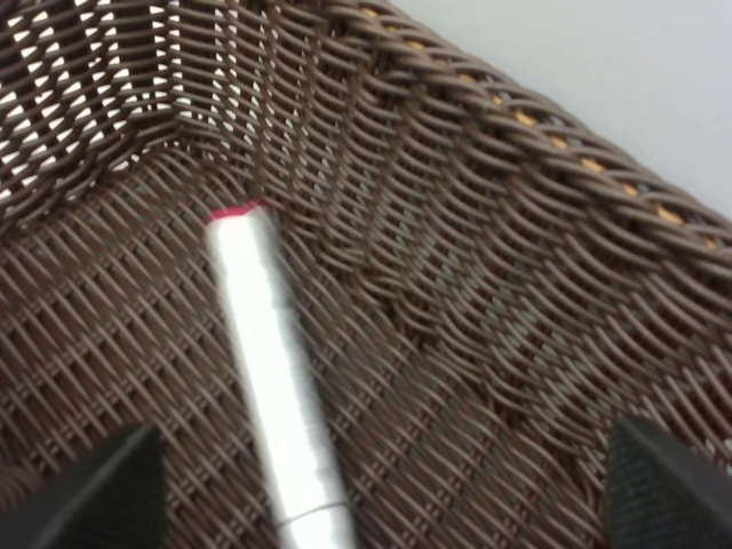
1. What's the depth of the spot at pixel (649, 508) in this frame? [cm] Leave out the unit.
10.3
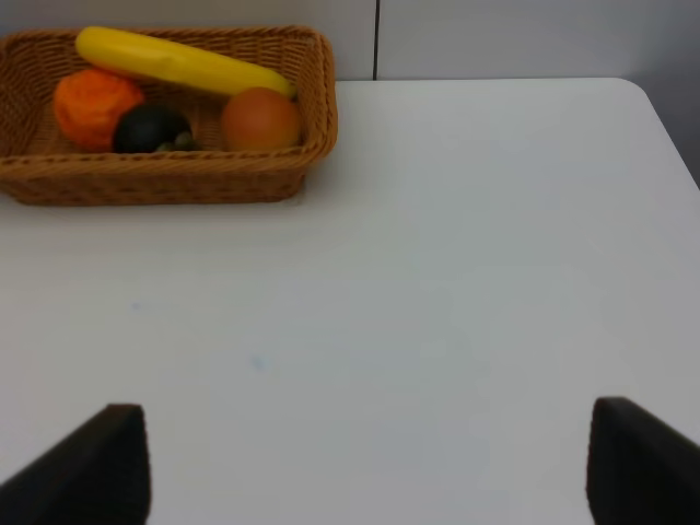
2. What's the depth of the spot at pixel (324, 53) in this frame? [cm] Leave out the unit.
57.5
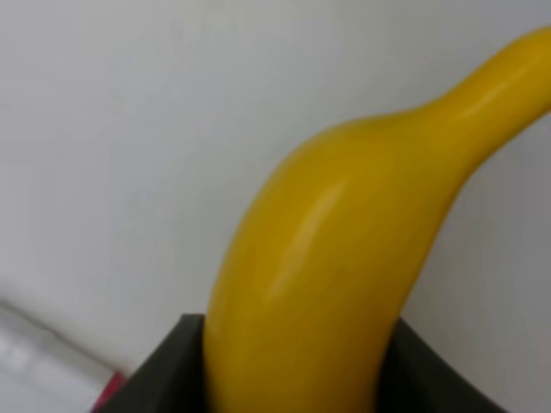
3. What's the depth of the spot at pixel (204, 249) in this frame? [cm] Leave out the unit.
16.8
